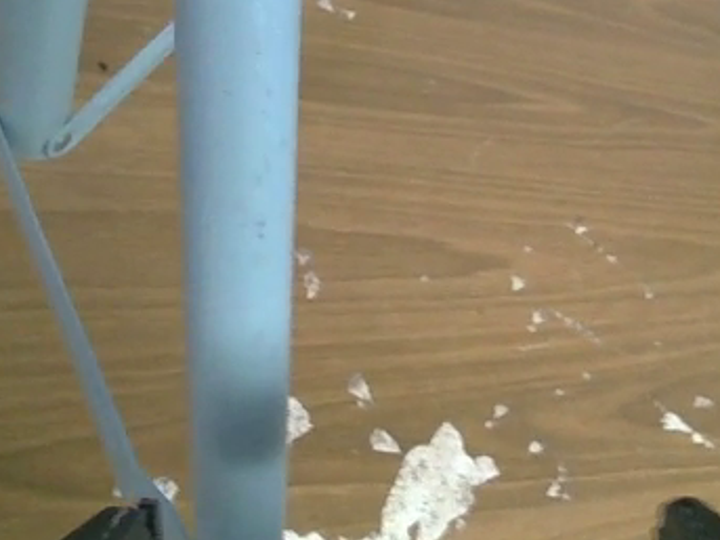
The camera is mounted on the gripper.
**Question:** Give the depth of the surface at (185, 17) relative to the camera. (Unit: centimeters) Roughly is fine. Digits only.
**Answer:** 8

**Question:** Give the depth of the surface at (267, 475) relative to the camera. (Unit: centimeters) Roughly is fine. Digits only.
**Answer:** 11

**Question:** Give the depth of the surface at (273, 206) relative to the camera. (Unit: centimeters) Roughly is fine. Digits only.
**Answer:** 9

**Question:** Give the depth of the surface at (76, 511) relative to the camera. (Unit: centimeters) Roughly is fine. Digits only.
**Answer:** 23

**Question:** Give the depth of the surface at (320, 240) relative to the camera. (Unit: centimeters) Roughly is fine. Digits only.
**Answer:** 29

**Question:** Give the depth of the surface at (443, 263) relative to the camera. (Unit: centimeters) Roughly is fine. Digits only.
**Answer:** 31

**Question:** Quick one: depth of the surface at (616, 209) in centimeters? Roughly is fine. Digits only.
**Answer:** 35

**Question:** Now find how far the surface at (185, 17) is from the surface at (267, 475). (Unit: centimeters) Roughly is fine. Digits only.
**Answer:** 6

